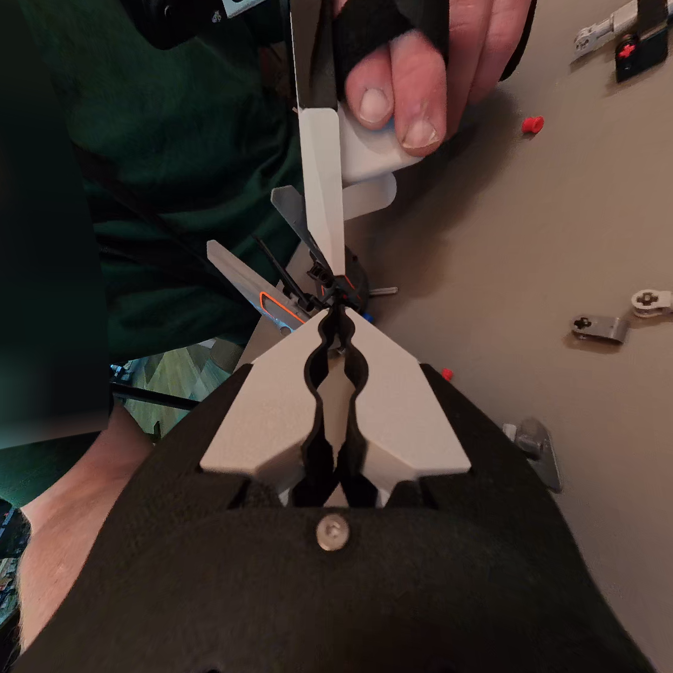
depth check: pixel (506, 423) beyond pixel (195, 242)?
No.

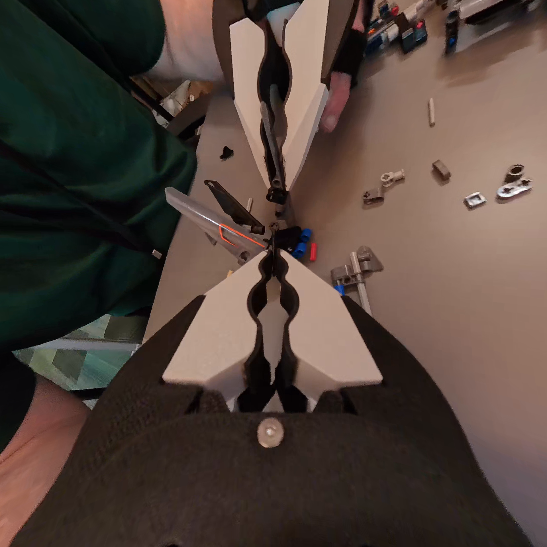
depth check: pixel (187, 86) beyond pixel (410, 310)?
Yes.

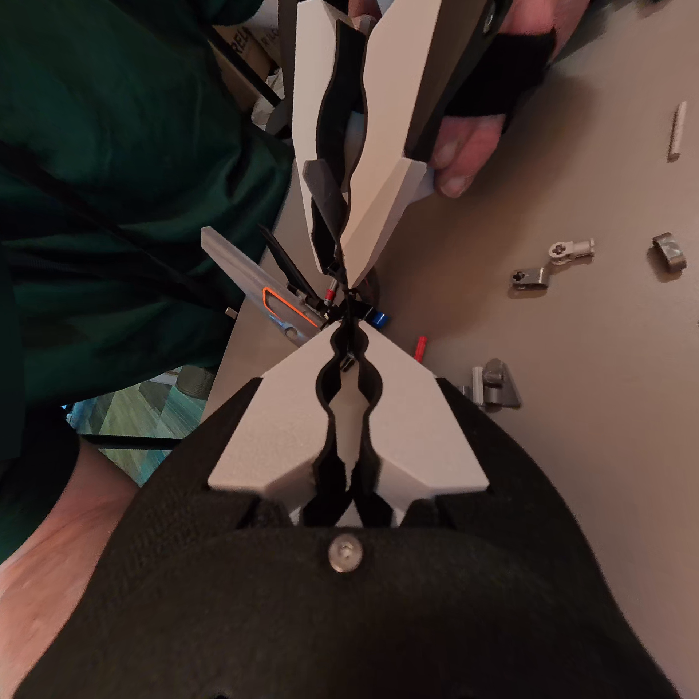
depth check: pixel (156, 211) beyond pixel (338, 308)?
Yes.

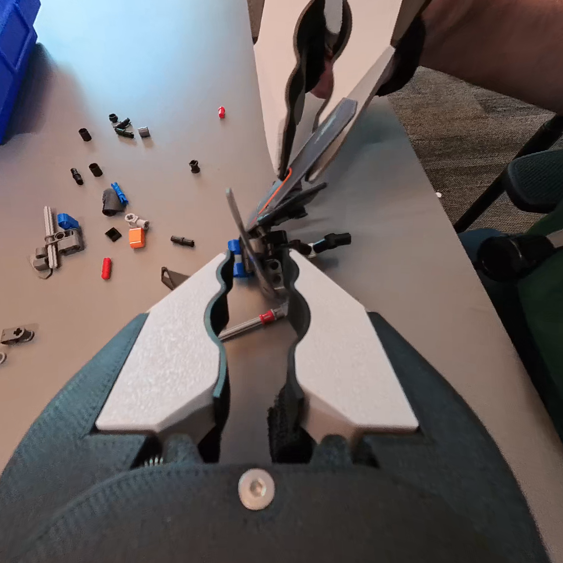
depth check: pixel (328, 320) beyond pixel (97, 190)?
No.

